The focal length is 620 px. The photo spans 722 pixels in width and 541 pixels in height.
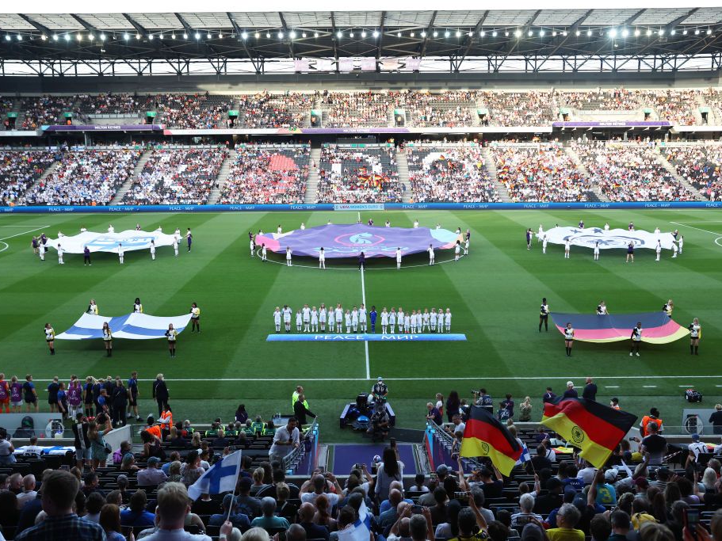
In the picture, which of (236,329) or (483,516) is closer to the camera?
(483,516)

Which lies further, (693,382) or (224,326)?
(224,326)

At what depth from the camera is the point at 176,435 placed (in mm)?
13956

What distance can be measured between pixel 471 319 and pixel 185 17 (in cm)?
4715

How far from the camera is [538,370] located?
68.3 ft

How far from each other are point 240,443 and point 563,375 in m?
11.5

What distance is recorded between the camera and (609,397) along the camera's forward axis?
60.9 ft

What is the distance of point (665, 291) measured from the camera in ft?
97.7

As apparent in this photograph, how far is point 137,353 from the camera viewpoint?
2270 cm

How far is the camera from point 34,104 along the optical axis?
7719 centimetres

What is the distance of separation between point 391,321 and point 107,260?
71.1ft

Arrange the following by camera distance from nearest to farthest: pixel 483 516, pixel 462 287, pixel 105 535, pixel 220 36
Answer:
pixel 105 535 < pixel 483 516 < pixel 462 287 < pixel 220 36

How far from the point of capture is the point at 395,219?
54690 mm

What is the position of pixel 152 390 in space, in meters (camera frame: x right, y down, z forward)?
(-6.45, 3.72, 19.16)

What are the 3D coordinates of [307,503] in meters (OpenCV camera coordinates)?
(-0.55, 2.39, 6.39)

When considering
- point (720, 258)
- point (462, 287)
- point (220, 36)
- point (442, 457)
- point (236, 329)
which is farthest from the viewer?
point (220, 36)

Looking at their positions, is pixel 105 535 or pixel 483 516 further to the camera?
pixel 483 516

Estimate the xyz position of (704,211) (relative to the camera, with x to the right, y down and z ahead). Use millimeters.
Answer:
(32781, -5667, 60088)

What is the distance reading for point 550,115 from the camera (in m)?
77.7

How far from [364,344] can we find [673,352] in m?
11.1

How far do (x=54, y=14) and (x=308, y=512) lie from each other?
62.4m

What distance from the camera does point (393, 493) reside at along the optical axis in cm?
777

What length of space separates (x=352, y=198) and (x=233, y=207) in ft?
40.5
